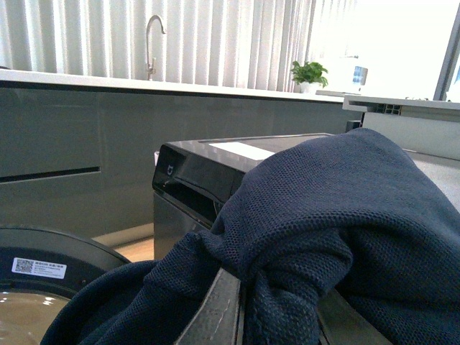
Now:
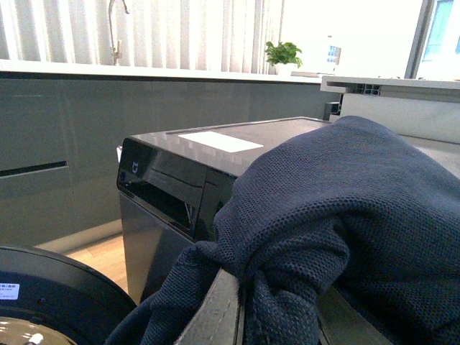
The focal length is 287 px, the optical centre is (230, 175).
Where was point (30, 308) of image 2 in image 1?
[73, 288]
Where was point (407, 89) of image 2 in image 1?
[427, 110]
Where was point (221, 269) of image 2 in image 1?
on the gripper
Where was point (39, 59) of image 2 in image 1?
[81, 73]
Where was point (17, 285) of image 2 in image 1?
[65, 266]
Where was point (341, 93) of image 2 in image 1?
[363, 112]
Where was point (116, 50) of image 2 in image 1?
[151, 67]
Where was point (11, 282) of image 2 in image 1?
[60, 262]
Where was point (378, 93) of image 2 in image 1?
[399, 112]
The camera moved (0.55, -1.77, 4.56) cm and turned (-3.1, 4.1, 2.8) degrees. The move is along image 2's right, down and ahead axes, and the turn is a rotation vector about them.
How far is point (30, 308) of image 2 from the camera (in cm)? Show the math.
Same point in image 1: (73, 288)
Lens distortion: small
Without the rotation = (73, 288) rotated by (3.1, -4.1, -2.8) degrees = (54, 283)
Disparity in y = 283 - 308 = -25 px
Pixels from centre = 283 - 175 = 108 px
Depth = (focal length · move down - pixels from centre · move ahead) / disparity = (287 · (-1.77) - 108 · 4.56) / (-25) = (-507.99 - 492.48) / (-25) = -1000.47 / (-25) = 40.0 cm
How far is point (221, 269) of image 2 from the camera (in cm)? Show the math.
Same point in image 1: it moves with the camera, so can't triangulate
Estimated depth ≈ 7.8 cm
